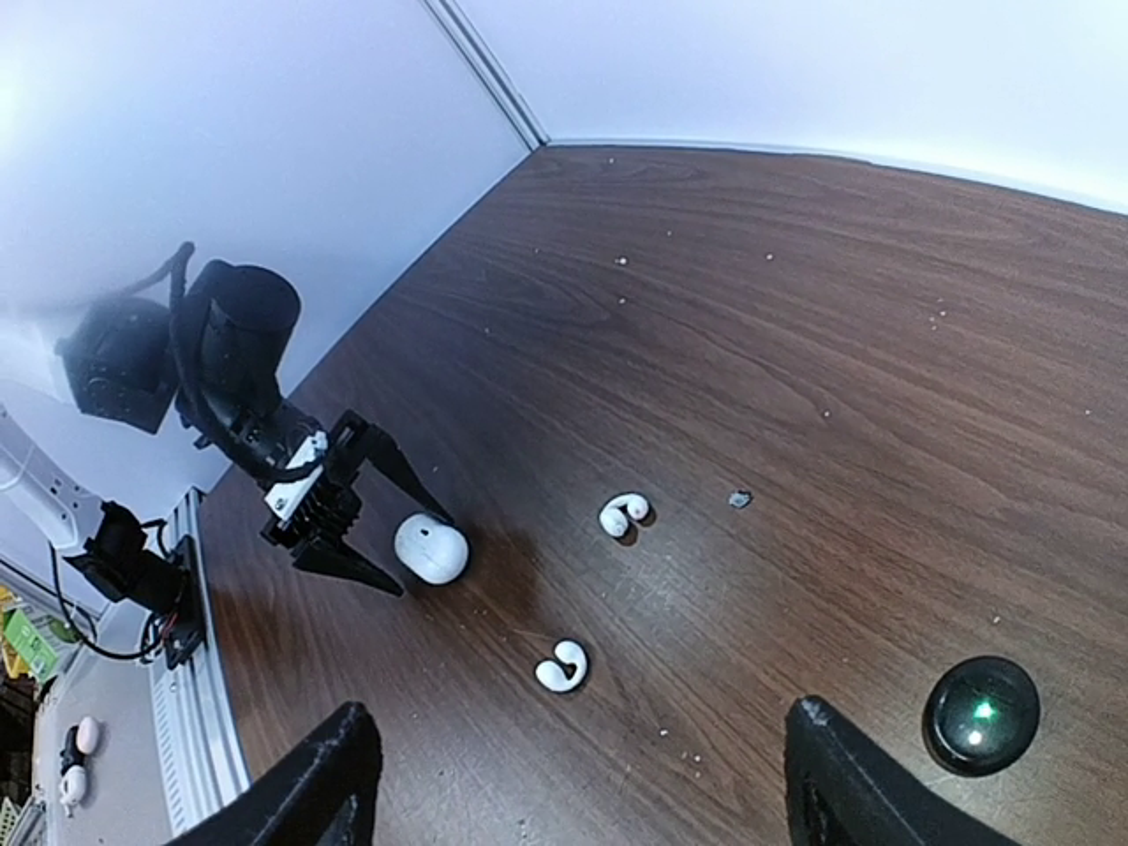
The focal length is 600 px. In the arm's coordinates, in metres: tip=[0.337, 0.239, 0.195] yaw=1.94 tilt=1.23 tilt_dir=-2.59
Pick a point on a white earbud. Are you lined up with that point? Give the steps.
White earbud: pixel (631, 506)
Going straight down, the gripper lands at: (786, 808)
Gap right in the picture ≈ -0.055 m
Gap up in the picture ≈ 0.175 m
Picture right, in the arm's axes = (cos(yaw), sin(yaw)) = (cos(1.94), sin(1.94)) = (-0.361, 0.933)
Picture up, in the arm's axes = (-sin(yaw), cos(yaw)) = (-0.933, -0.361)
Move = gap right × picture right + gap up × picture up = -0.055 × (-0.361, 0.933) + 0.175 × (-0.933, -0.361) = (-0.143, -0.114) m
Target = tip + move = (0.337, 0.239) + (-0.143, -0.114) = (0.194, 0.125) m
Length of the move = √((-0.143)² + (-0.114)²) = 0.183 m
Lined up (within 0.02 m)? 0.183 ≥ 0.02, so no
